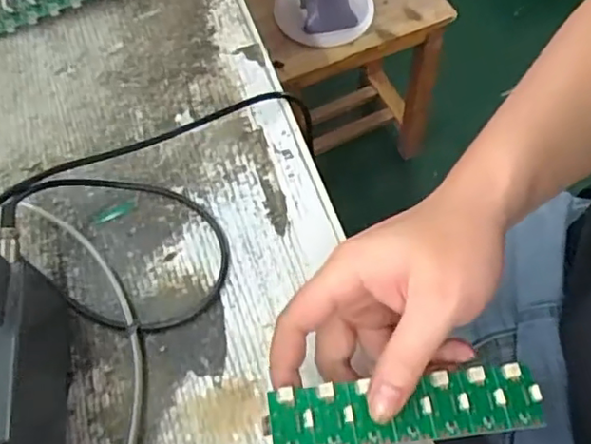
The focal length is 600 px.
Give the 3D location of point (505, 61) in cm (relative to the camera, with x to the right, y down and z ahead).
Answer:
(48.1, -36.8, 137.1)

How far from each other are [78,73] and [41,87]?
3.0cm

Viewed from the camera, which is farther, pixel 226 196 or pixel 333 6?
pixel 333 6

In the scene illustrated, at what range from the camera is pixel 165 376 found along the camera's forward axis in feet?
1.170

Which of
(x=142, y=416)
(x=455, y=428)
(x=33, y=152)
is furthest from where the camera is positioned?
(x=33, y=152)

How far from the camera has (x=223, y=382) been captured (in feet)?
1.161

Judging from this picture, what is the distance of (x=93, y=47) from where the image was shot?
479 millimetres

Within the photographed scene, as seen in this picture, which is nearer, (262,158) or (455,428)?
(455,428)

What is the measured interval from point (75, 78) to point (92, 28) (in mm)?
51

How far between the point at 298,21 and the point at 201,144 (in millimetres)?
512

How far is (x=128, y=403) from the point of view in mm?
351

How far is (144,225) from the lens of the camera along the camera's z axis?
0.403m

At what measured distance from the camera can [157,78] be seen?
0.461 m

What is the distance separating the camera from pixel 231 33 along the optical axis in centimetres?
47.7

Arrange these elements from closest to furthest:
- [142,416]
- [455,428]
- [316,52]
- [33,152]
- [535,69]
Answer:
[455,428]
[142,416]
[535,69]
[33,152]
[316,52]

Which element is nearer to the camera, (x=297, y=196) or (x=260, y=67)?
(x=297, y=196)

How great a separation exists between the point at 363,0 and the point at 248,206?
1.877 ft

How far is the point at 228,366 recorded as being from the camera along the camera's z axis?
1.176 feet

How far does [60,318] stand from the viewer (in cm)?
37.1

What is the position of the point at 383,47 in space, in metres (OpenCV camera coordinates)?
(0.131, -0.262, 0.891)

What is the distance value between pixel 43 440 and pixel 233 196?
0.184 meters

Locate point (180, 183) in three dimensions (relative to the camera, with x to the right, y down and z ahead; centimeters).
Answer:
(-8.0, -2.7, 41.7)

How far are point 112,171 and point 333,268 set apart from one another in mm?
202
